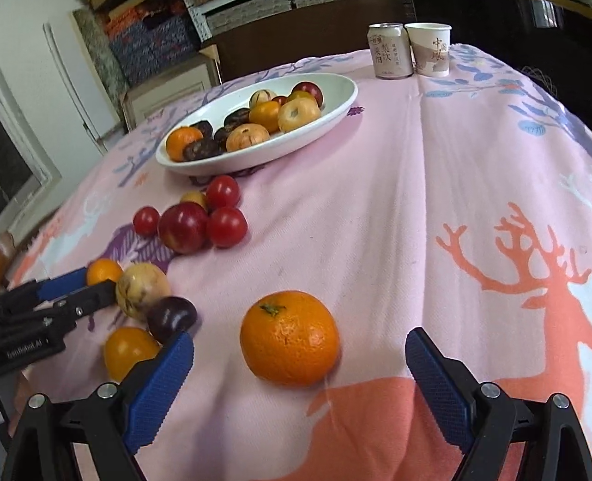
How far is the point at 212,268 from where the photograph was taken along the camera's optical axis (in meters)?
0.199

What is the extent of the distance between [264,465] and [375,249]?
0.433 feet

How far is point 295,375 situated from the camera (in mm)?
110

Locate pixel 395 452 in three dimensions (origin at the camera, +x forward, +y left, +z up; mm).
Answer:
(87, -41, -86)

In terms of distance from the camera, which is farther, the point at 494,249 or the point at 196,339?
the point at 196,339

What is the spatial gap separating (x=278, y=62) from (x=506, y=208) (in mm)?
1186

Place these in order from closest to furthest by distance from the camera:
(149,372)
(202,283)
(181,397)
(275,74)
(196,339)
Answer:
1. (149,372)
2. (181,397)
3. (196,339)
4. (202,283)
5. (275,74)

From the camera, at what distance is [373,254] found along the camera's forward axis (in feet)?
0.536

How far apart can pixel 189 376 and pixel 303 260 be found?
100 millimetres

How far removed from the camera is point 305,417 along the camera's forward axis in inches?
4.36

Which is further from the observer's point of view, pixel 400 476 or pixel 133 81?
pixel 133 81

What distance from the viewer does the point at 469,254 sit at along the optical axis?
142mm

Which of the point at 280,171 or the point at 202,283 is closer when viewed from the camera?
the point at 202,283

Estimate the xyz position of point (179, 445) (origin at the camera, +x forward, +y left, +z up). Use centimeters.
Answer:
(11.2, 6.2, -10.7)

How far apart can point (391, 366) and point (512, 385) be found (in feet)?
0.202

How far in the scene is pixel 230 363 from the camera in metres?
0.142

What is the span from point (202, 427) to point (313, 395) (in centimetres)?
6.2

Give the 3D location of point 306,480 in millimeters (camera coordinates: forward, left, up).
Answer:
(88, -4, -101)

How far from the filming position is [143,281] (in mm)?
163

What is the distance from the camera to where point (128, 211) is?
30.8cm

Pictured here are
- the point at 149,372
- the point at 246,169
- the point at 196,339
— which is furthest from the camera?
the point at 246,169

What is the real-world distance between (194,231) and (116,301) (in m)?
0.081

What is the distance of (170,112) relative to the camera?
1.917 feet
